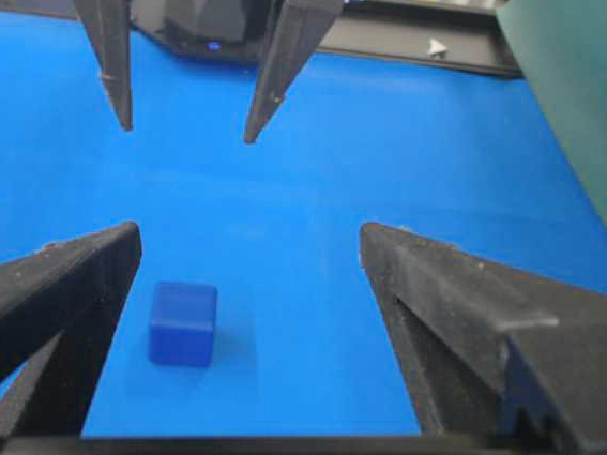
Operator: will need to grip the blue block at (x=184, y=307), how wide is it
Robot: Approx. 3.9 centimeters.
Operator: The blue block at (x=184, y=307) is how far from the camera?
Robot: Approx. 42.8 centimeters.
